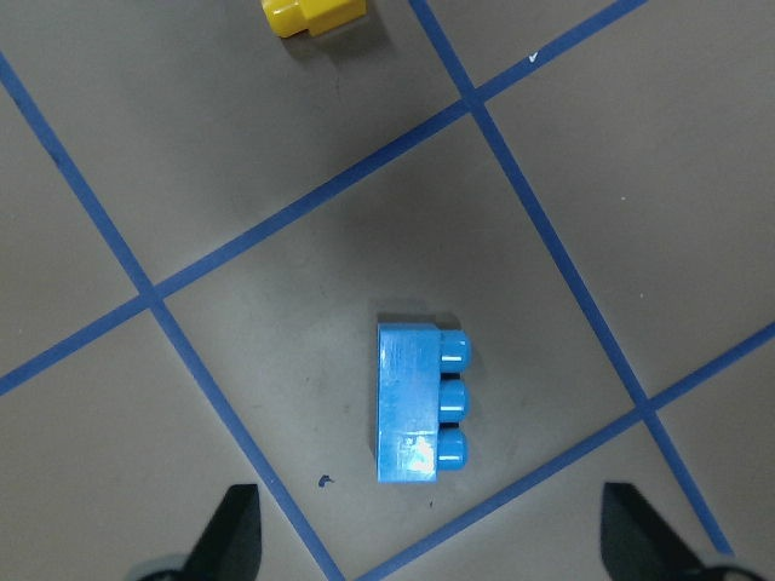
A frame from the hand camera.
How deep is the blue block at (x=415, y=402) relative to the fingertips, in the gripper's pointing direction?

About 17.9 centimeters

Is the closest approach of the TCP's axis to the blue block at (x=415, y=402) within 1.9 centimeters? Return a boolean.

False

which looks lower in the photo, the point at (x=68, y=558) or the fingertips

The point at (x=68, y=558)

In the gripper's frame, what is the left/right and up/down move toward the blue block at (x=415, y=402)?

0.2 centimeters to the right; 3.0 centimeters down

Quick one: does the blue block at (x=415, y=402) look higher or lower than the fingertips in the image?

Higher

